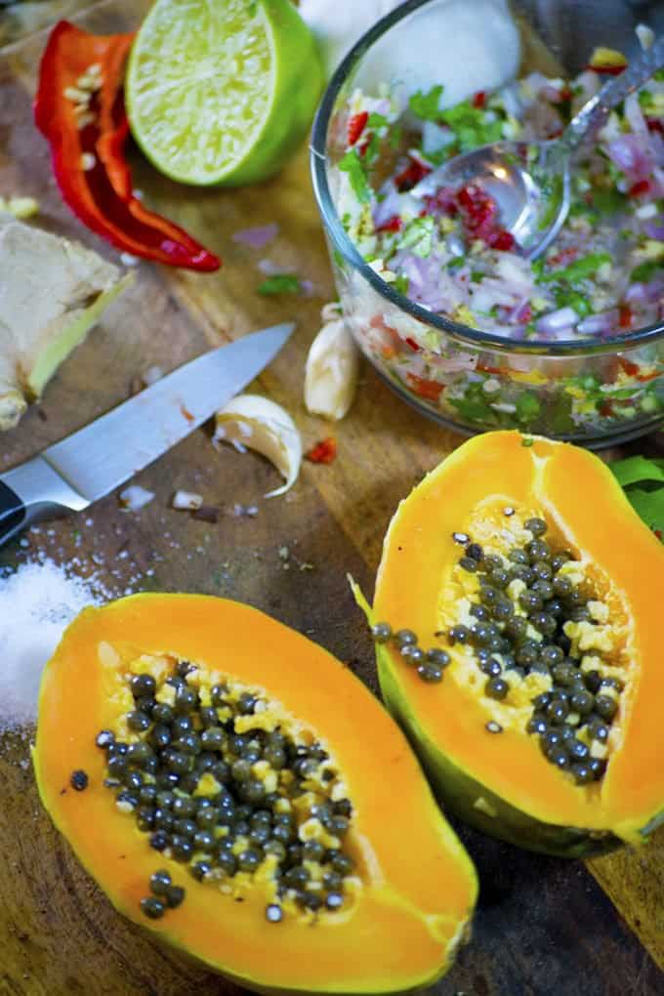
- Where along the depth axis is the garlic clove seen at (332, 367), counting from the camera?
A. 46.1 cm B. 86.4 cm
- A
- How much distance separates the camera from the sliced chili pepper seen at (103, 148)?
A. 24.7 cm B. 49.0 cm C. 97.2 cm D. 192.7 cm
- B
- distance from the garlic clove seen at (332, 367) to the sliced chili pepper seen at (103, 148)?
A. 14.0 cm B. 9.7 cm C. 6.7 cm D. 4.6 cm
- B
